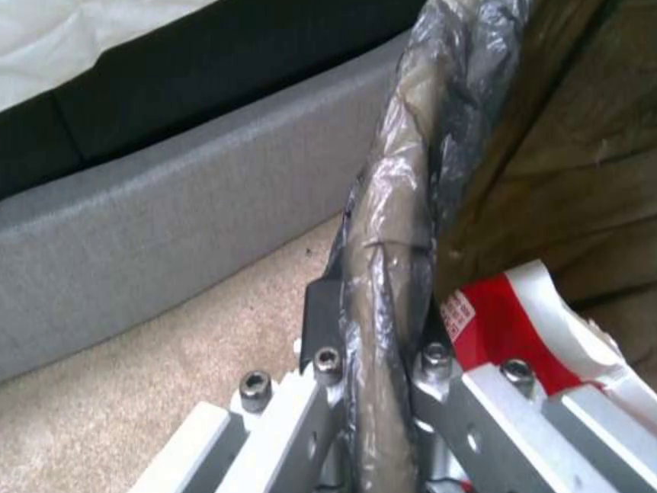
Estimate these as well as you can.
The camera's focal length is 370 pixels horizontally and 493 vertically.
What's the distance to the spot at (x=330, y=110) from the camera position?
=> around 0.520 meters
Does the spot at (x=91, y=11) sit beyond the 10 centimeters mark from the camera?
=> yes
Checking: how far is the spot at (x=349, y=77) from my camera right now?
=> around 0.519 meters
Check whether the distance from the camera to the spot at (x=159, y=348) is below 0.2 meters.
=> no
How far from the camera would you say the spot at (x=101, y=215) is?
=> around 0.421 meters
